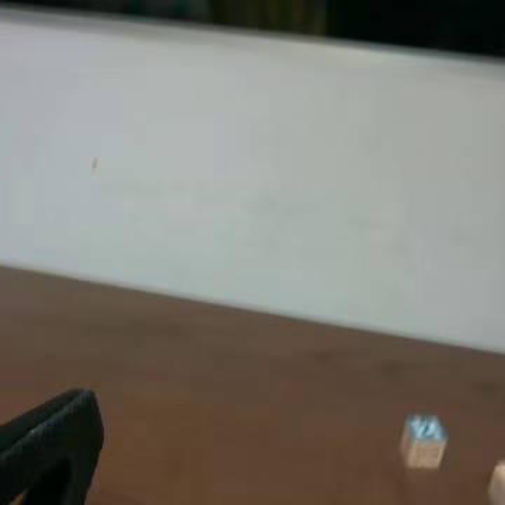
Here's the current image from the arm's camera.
Estimate the left/right move needed to align the gripper with the block at <422, 446>.

10.2 cm right

What distance along the pointing axis separates the jaws from the block at <422, 446>?

21.4 cm

